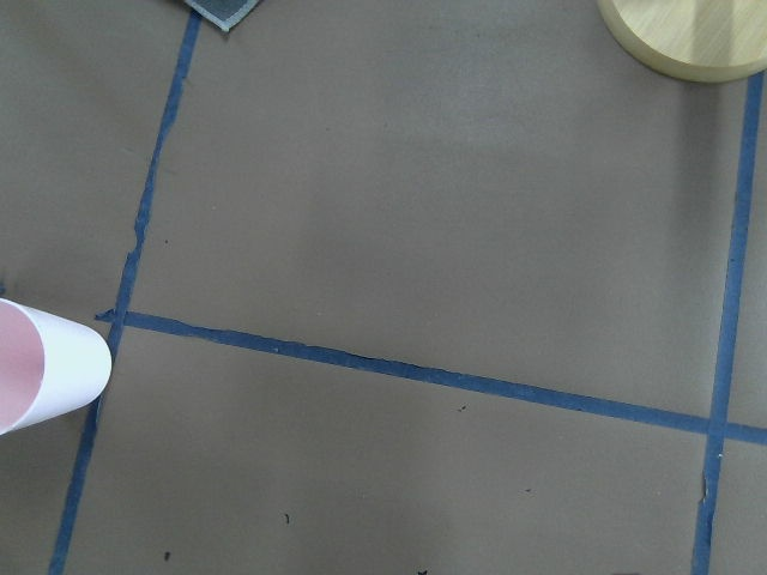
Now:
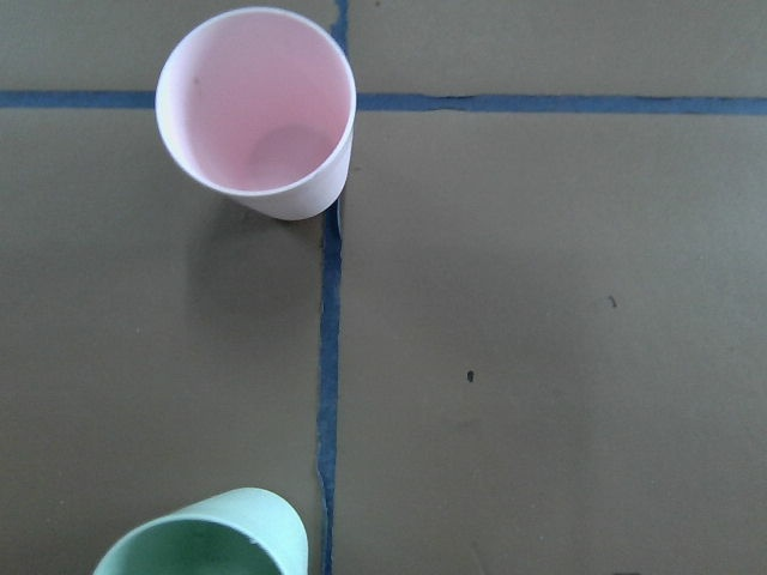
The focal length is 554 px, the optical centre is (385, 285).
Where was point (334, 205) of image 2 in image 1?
[96, 402]
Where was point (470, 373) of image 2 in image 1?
[167, 553]
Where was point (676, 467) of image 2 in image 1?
out of view
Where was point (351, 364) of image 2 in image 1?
[82, 528]
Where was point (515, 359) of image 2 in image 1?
[203, 550]
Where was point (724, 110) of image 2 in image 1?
[413, 377]
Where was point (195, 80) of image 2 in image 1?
out of view
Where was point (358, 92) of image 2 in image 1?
[135, 313]
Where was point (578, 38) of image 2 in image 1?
[311, 297]
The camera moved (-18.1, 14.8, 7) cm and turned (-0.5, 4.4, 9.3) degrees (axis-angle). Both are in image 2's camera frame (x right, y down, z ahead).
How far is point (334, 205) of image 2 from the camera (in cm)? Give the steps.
Match in image 1: (96, 402)
Lens distortion: small
With the camera's turn undone = (96, 402) rotated by (0.5, -4.4, -9.3) degrees = (64, 452)
Parallax in x = 64 - 334 = -270 px
Pixels from centre = 64 - 385 = -321 px
Depth = (focal length * move right - pixels from centre * move ahead) / parallax = (554 * (-18.1) - (-321) * 7) / (-270) = (-10027.4 - (-2247)) / (-270) = -7780.4 / (-270) = 28.8 cm
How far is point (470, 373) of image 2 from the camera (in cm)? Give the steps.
Match in image 1: (167, 553)
Lens distortion: small
With the camera's turn undone = (167, 553) rotated by (0.5, -4.4, -9.3) degrees = (165, 591)
Parallax in x = 165 - 470 = -305 px
Pixels from centre = 165 - 385 = -220 px
Depth = (focal length * move right - pixels from centre * move ahead) / parallax = (554 * (-18.1) - (-220) * 7) / (-305) = (-10027.4 - (-1540)) / (-305) = -8487.4 / (-305) = 27.8 cm
